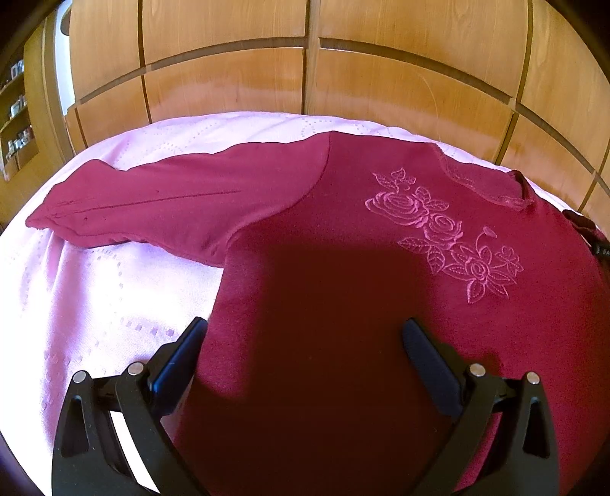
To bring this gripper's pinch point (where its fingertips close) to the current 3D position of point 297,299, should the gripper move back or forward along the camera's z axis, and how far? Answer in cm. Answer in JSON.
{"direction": "back", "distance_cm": 2.8}

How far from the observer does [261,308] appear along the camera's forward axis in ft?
0.32

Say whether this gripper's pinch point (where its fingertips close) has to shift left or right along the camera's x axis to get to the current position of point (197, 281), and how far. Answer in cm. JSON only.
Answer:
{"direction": "left", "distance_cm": 5.6}

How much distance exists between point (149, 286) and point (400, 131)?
0.35 meters

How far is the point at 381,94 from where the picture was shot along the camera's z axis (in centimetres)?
30.5

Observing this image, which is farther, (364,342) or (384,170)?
(384,170)

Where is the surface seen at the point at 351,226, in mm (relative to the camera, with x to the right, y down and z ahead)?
(26, -16, 132)

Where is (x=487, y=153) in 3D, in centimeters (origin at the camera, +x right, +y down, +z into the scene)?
(34.2, -19.0, 31.3)

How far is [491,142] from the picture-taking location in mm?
292

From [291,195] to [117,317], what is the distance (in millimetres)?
126

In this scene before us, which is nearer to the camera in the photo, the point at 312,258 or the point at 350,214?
the point at 312,258

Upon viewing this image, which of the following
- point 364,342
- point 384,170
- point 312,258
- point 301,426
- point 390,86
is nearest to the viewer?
point 301,426

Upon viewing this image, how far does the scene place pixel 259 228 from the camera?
0.12 metres

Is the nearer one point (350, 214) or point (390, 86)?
point (350, 214)

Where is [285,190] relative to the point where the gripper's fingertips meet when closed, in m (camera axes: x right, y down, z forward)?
(-0.013, -0.076, 0.018)

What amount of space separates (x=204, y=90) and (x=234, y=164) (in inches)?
12.98

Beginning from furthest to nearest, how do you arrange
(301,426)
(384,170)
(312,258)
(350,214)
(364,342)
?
(384,170), (350,214), (312,258), (364,342), (301,426)

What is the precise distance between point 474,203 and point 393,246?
0.347 ft

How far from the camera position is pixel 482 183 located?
17.7cm

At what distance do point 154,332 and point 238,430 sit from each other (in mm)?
59

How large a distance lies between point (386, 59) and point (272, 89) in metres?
0.20

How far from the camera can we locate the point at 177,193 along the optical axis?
0.457 feet

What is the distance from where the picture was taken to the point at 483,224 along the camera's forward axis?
0.14 meters

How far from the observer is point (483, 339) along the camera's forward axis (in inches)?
3.30

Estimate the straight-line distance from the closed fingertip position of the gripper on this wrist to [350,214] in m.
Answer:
0.07

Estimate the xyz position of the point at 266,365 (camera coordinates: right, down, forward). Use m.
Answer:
(-0.015, 0.043, 0.084)

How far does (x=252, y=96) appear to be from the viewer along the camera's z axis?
0.34 meters
